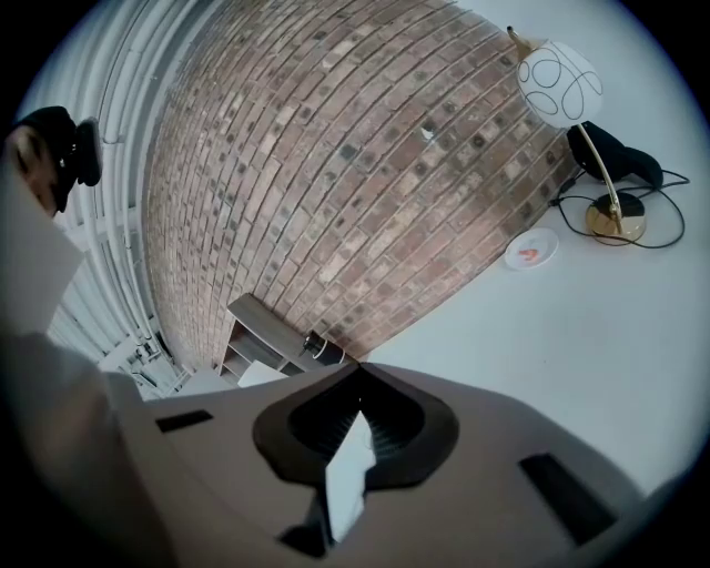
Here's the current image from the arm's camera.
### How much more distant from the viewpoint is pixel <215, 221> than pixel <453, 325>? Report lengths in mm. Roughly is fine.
about 123 mm

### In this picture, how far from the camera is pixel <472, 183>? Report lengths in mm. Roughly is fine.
about 352 mm

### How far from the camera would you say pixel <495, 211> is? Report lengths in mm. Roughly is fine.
about 366 mm

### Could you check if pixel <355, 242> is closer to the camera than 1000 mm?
yes

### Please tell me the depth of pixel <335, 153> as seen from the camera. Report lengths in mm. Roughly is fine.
about 382 mm

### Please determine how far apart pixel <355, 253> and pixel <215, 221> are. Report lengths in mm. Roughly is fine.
about 593 mm

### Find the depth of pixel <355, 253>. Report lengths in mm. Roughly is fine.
about 498 mm

